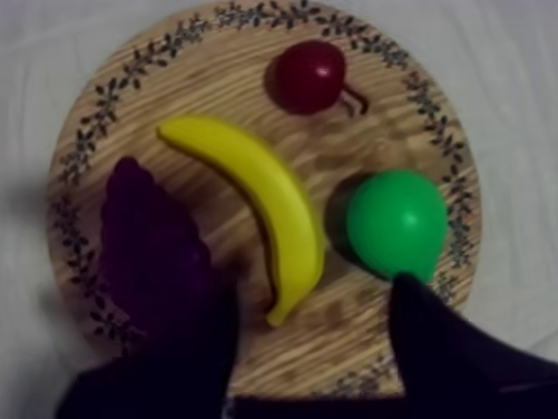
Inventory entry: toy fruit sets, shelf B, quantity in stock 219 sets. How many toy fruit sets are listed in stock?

The entry lists 219 sets in stock.

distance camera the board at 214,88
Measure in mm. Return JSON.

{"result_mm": 304}

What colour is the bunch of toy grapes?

Dark purple

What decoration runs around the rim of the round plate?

A border of small dark leafy sprigs runs around the rim.

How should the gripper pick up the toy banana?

Grip gently across its middle

